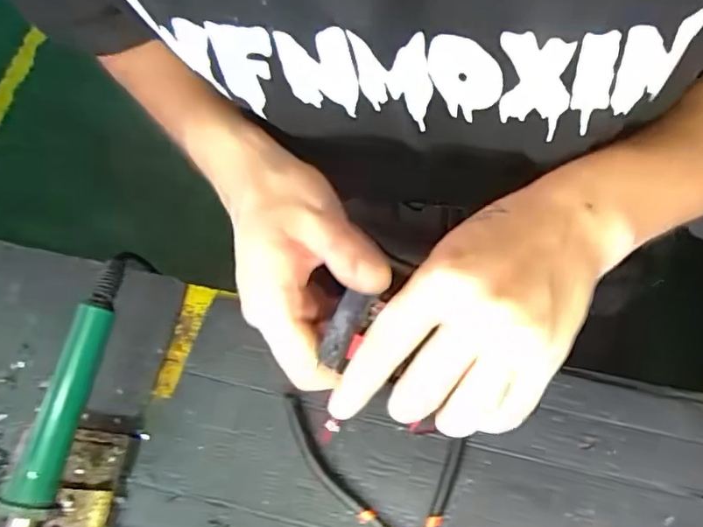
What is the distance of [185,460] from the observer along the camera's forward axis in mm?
386

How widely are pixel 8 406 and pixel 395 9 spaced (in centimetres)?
38.5

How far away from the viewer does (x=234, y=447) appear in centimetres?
38.6

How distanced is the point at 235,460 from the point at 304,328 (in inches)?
6.49

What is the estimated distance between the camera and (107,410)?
40.5 centimetres

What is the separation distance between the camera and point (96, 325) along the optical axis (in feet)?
1.147

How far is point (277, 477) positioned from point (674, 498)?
0.905 ft

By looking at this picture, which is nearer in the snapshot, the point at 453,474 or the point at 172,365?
the point at 453,474

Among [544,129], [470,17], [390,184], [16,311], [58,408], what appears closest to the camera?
[470,17]

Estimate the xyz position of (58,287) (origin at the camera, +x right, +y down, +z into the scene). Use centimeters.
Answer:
(-22.3, 2.3, 46.0)

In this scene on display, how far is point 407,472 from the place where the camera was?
357 millimetres

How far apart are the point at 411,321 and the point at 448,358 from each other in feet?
0.079

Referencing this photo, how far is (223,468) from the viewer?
38.0 centimetres

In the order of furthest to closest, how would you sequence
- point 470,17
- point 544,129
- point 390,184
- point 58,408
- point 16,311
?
point 16,311 > point 390,184 > point 58,408 > point 544,129 > point 470,17

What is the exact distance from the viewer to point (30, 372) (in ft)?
1.423

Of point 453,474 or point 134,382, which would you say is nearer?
point 453,474

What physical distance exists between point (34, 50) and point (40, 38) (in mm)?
45

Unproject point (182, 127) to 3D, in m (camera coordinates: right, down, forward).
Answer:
(-0.095, -0.076, 0.352)

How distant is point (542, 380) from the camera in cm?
24.4

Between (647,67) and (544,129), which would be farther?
(544,129)

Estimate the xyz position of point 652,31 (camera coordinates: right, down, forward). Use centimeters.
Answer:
(12.2, -9.2, 22.0)

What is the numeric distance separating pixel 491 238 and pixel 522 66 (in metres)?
0.073

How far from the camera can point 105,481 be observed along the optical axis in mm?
377
